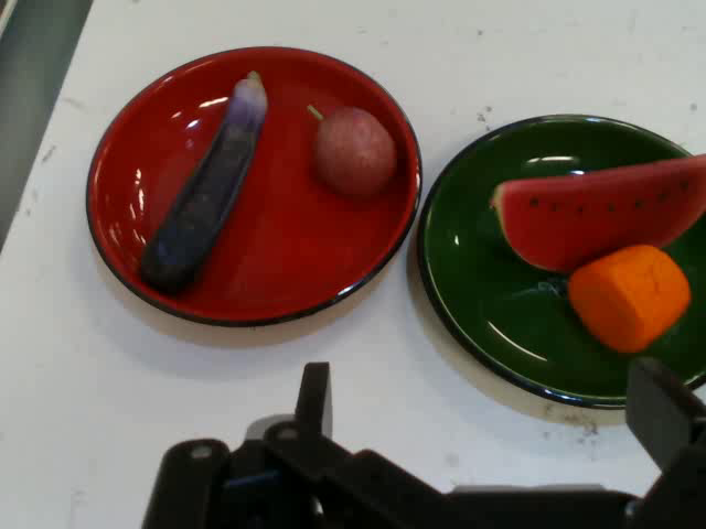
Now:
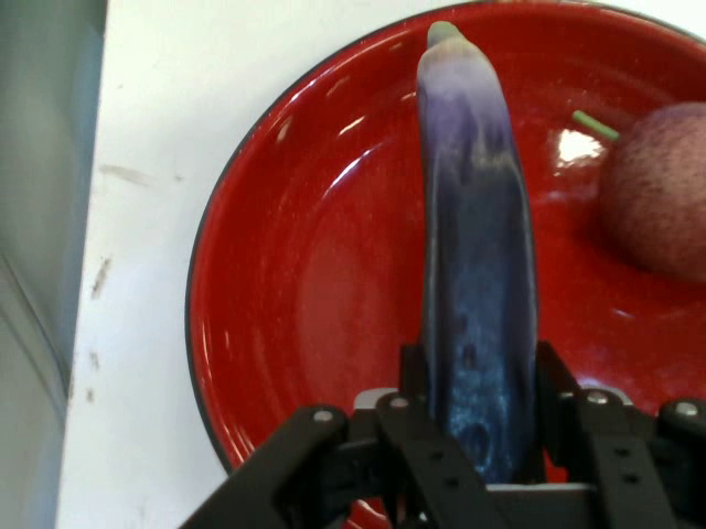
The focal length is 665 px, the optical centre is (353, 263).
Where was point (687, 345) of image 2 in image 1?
[342, 227]
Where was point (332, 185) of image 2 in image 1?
[189, 127]
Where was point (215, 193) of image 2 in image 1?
[120, 112]
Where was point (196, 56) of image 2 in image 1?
[132, 49]
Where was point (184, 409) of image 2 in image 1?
[80, 225]
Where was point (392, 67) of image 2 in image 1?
[231, 70]
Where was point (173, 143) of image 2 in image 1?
[107, 92]
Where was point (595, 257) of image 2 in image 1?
[312, 182]
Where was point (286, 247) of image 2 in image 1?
[155, 152]
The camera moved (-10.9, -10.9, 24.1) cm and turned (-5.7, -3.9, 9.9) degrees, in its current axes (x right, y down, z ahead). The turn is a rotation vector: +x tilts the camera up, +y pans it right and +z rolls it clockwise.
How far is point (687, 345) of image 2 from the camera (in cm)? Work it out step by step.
Match in image 1: (342, 227)
Lens distortion: small
Corrected for the turn = (342, 227) rotated by (5.7, 3.9, -9.9) degrees = (375, 159)
Parallax in x = 375 - 687 = -312 px
Pixels from centre = 375 - 353 = 22 px
Depth = (focal length * move right - pixels from centre * move ahead) / parallax = (665 * (-10.9) - 22 * 24.1) / (-312) = (-7248.5 - 530.2) / (-312) = -7778.7 / (-312) = 24.9 cm
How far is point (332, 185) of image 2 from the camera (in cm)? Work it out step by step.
Match in image 1: (189, 127)
Lens distortion: small
Corrected for the turn = (189, 127) rotated by (5.7, 3.9, -9.9) degrees = (206, 86)
Parallax in x = 206 - 332 = -126 px
Pixels from centre = 206 - 353 = -147 px
Depth = (focal length * move right - pixels from centre * move ahead) / parallax = (665 * (-10.9) - (-147) * 24.1) / (-126) = (-7248.5 - (-3542.7)) / (-126) = -3705.8 / (-126) = 29.4 cm
